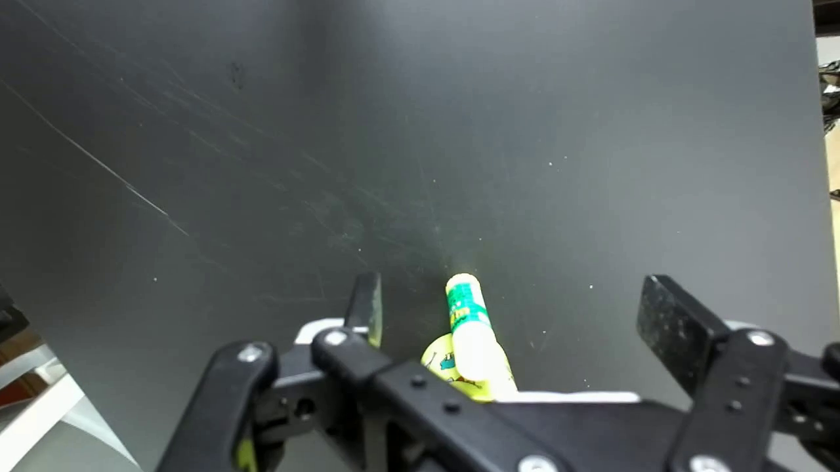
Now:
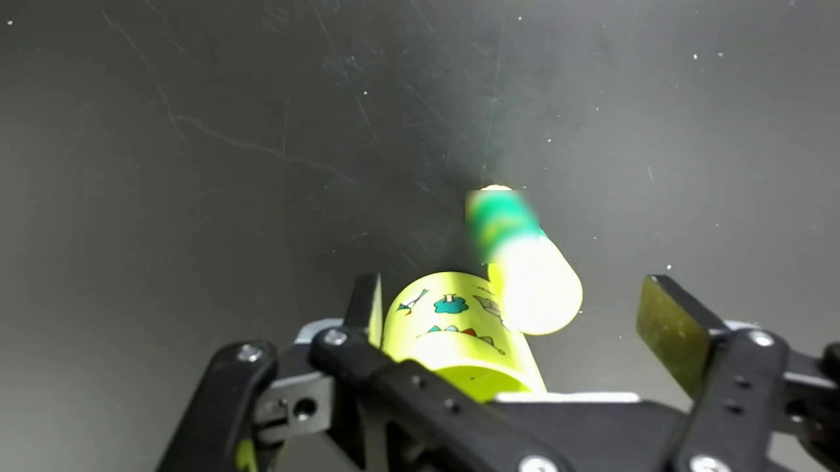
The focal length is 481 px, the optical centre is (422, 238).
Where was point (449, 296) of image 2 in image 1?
[448, 355]
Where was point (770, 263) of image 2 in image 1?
[658, 264]
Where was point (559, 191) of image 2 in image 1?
[498, 265]
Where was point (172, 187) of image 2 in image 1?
[267, 336]
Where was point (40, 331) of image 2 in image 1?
hidden
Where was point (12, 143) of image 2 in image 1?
[172, 340]
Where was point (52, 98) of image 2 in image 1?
[187, 309]
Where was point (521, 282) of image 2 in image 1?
[465, 356]
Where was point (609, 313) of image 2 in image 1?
[564, 327]
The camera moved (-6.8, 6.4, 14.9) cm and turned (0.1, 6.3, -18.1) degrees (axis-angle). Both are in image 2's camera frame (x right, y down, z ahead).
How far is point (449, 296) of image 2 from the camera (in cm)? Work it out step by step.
Same point in image 1: (448, 355)
Lens distortion: small
With the camera's turn undone = (448, 355) rotated by (-0.1, -6.3, 18.1) degrees = (358, 350)
Parallax in x = 358 − 449 = -91 px
Pixels from centre = 358 − 422 = -64 px
Depth = (focal length × move right − pixels from centre × move ahead) / parallax = (481 × (-6.8) − (-64) × 14.9) / (-91) = (-3270.8 − (-953.6)) / (-91) = -2317.2 / (-91) = 25.5 cm
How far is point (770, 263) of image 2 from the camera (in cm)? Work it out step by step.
Same point in image 1: (658, 264)
Lens distortion: small
With the camera's turn undone = (658, 264) rotated by (-0.1, -6.3, 18.1) degrees = (578, 324)
Parallax in x = 578 − 770 = -192 px
Pixels from centre = 578 − 422 = 156 px
Depth = (focal length × move right − pixels from centre × move ahead) / parallax = (481 × (-6.8) − 156 × 14.9) / (-192) = (-3270.8 − 2324.4) / (-192) = -5595.2 / (-192) = 29.1 cm
